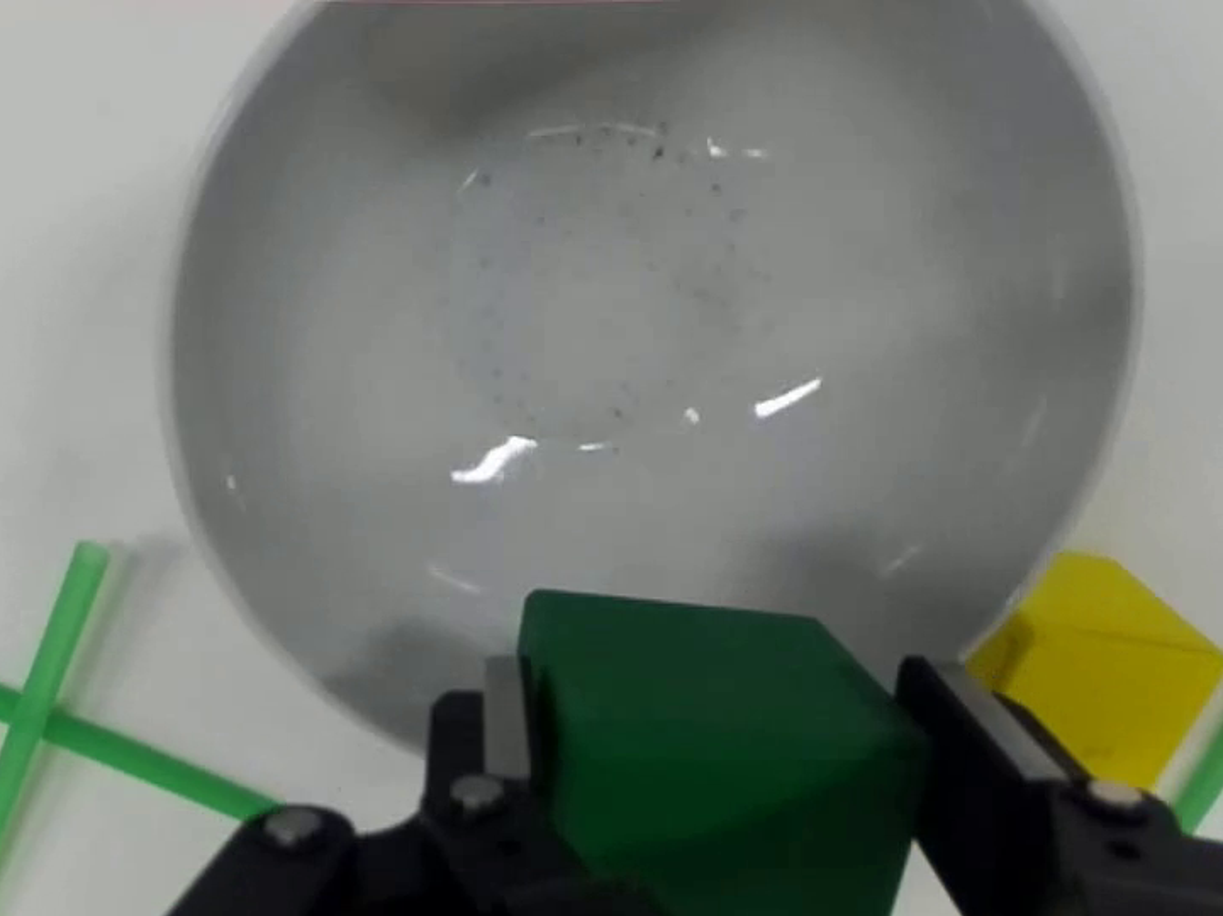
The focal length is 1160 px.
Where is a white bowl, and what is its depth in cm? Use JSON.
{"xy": [658, 302], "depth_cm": 25.6}
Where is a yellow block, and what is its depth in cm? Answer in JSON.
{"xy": [1094, 655], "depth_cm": 25.3}
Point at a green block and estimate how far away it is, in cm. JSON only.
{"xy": [733, 752], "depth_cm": 14.9}
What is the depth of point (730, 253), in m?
0.251
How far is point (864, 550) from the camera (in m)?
0.252
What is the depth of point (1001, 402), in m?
0.222
